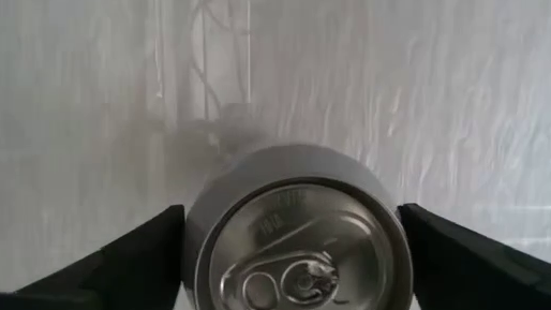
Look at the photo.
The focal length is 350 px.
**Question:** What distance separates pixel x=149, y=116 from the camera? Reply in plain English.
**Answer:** Roughly 195mm.

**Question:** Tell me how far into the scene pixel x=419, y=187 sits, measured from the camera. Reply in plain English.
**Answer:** Maybe 213mm.

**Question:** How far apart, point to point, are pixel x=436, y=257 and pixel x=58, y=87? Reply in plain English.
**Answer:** Estimated: 202mm.

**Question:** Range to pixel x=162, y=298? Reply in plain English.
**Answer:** Depth: 82mm.

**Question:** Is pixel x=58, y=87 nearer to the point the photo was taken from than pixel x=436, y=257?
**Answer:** no

